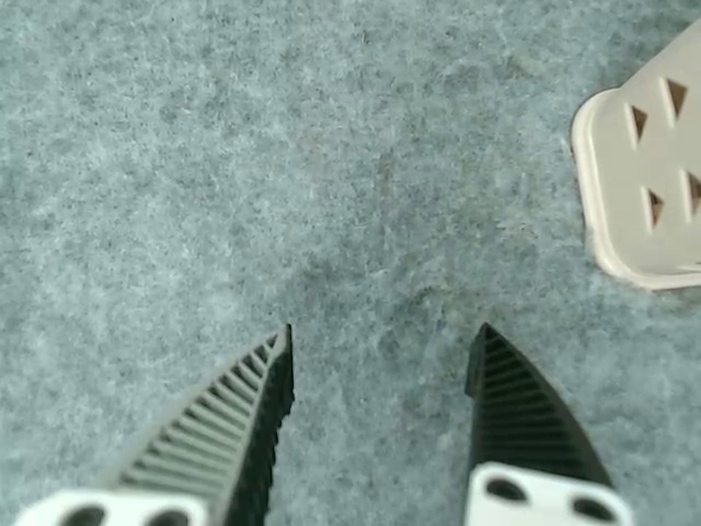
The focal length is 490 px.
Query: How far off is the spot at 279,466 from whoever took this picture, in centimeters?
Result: roughly 15.4 centimeters
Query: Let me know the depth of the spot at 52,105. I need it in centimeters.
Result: roughly 16.6 centimeters
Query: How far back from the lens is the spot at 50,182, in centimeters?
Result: roughly 16.3 centimeters
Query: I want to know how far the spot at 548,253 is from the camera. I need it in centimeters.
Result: roughly 15.9 centimeters
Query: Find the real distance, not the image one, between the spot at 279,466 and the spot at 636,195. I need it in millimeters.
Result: roughly 133 millimeters
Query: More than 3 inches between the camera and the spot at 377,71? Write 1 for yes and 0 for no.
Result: 1
